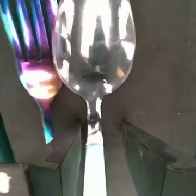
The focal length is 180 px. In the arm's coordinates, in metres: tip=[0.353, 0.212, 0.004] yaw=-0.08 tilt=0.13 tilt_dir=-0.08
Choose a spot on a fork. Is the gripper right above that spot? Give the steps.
Fork: pixel (34, 49)
Going straight down, the gripper lands at: (103, 130)
Offset right in the picture: about -0.036 m
Offset up in the picture: about 0.048 m
Picture right, in the arm's axes = (cos(yaw), sin(yaw)) = (cos(-0.08), sin(-0.08)) = (0.997, -0.080)
Picture up, in the arm's axes = (-sin(yaw), cos(yaw)) = (0.080, 0.997)
Move = offset right * picture right + offset up * picture up = -0.036 * (0.997, -0.080) + 0.048 * (0.080, 0.997) = (-0.032, 0.051) m
New position = tip + move = (0.353, 0.212) + (-0.032, 0.051) = (0.321, 0.263) m
Distance to move = sqrt((-0.032)^2 + 0.051^2) = 0.060 m
Lined up (within 0.02 m)? 0.060 >= 0.02, so no
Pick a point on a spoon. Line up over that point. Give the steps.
Spoon: pixel (93, 43)
Going straight down, the gripper lands at: (103, 130)
Offset right in the picture: about -0.007 m
Offset up in the picture: about 0.052 m
Picture right, in the arm's axes = (cos(yaw), sin(yaw)) = (cos(-0.08), sin(-0.08)) = (0.997, -0.080)
Picture up, in the arm's axes = (-sin(yaw), cos(yaw)) = (0.080, 0.997)
Move = offset right * picture right + offset up * picture up = -0.007 * (0.997, -0.080) + 0.052 * (0.080, 0.997) = (-0.003, 0.052) m
New position = tip + move = (0.353, 0.212) + (-0.003, 0.052) = (0.350, 0.264) m
Distance to move = sqrt((-0.003)^2 + 0.052^2) = 0.052 m
Lined up before moving (within 0.02 m)? 0.052 >= 0.02, so no
